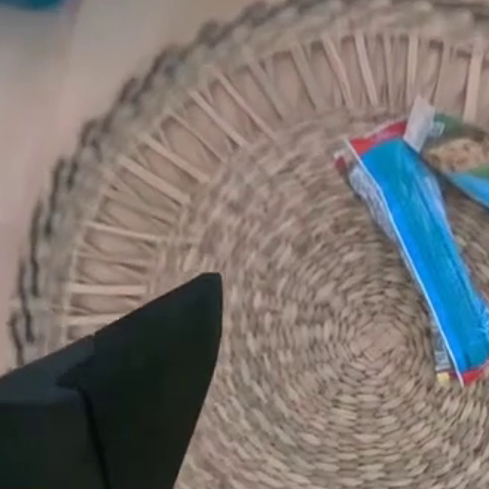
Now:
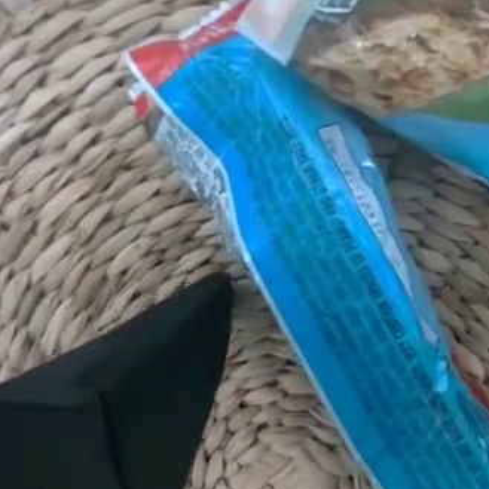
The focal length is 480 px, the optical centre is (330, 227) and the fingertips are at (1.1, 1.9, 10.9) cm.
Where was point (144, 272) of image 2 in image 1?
[329, 235]
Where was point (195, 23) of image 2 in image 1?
[368, 130]
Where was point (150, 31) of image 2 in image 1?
[343, 131]
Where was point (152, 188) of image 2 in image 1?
[336, 198]
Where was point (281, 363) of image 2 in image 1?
[386, 283]
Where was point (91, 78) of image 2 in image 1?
[315, 148]
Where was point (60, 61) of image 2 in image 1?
[302, 140]
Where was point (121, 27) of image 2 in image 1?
[330, 127]
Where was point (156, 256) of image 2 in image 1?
[335, 228]
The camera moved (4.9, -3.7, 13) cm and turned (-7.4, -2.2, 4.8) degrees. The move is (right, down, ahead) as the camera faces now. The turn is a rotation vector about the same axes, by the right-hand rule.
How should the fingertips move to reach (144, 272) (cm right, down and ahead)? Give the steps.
Match in image 1: (329, 235)
Lens distortion: small
Corrected for the turn = (329, 235) rotated by (7.4, 2.2, -4.8) degrees = (346, 172)
Shift in x = 346 - 144 = 202 px
Pixels from centre = 346 - 330 = 16 px
Depth = (focal length * move right - pixels from centre * move ahead) / shift = (480 * 4.9 - 16 * 13) / 202 = (2352 - 208) / 202 = 2144 / 202 = 10.6 cm
Right of the camera = (x - centre x) * depth / focal length = (144 - 330) * 10.6 / 480 = -4.1 cm
Down from the camera = (y - centre y) * depth / focal length = (272 - 227) * 10.6 / 480 = 1.0 cm
Offset = (right, down, depth) - fingertips = (-4.1, 1.0, 10.6) - (1.1, 1.9, 10.9) = (-5.2, -0.9, -0.3) cm
Between the fingers? no
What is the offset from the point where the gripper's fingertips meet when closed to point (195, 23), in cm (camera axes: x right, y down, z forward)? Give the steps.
Match in image 1: (368, 130)
Lens distortion: small
Corrected for the turn = (368, 130) rotated by (7.4, 2.2, -4.8) degrees = (377, 59)
Shift in x = 377 - 195 = 182 px
Pixels from centre = 377 - 330 = 47 px
Depth = (focal length * move right - pixels from centre * move ahead) / shift = (480 * 4.9 - 47 * 13) / 182 = (2352 - 611) / 182 = 1741 / 182 = 9.6 cm
Right of the camera = (x - centre x) * depth / focal length = (195 - 330) * 9.6 / 480 = -2.7 cm
Down from the camera = (y - centre y) * depth / focal length = (23 - 227) * 9.6 / 480 = -4.1 cm
Offset = (right, down, depth) - fingertips = (-2.7, -4.1, 9.6) - (1.1, 1.9, 10.9) = (-3.8, -6.0, -1.3) cm
Between the fingers? no
